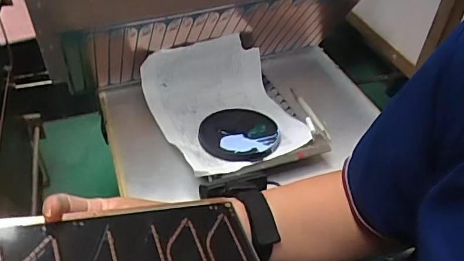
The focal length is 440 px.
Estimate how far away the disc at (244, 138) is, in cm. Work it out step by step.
Opposite edges: (197, 135), (280, 135)
Physical size ≈ 12.8 cm
Size in pixels = 280 - 197 = 83 px
Depth = focal length × physical size / size in pixels = 440 × 12.8 / 83 = 67.9 cm
